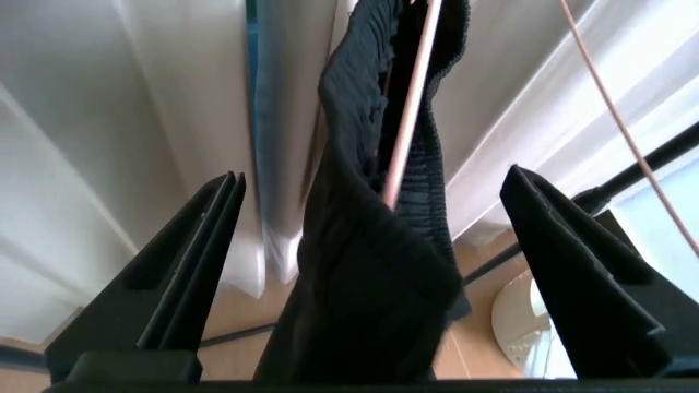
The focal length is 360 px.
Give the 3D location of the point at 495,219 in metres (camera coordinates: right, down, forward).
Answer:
(0.512, 0.082, 1.216)

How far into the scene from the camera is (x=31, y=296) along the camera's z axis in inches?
29.82

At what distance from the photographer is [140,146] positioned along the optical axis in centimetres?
48.0

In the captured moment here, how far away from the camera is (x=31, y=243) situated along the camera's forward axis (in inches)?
22.90

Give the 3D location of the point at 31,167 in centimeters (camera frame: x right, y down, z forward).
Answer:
(-39.5, -3.5, 45.1)

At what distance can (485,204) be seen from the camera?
3.283 feet

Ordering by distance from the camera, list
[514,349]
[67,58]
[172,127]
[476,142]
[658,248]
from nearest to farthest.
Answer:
[67,58] → [172,127] → [476,142] → [514,349] → [658,248]

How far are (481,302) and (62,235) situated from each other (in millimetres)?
1214

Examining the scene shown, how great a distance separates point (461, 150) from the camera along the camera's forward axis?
69.7 centimetres

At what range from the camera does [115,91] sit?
1.294 ft

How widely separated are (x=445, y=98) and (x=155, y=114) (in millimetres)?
450

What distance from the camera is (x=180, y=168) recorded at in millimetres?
585

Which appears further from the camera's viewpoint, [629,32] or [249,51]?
[629,32]

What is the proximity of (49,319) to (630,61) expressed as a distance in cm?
136.9

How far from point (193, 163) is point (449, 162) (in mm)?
481

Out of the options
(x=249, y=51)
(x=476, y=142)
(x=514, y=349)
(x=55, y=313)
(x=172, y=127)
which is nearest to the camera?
(x=249, y=51)

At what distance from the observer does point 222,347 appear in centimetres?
106.2

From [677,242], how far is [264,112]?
4.961ft

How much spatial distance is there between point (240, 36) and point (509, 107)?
1.438 ft

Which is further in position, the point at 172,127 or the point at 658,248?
the point at 658,248

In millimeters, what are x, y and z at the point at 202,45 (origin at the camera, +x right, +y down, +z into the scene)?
(-149, -158, 377)

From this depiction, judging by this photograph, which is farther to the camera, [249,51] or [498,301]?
[498,301]

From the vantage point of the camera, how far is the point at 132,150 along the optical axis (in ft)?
1.547
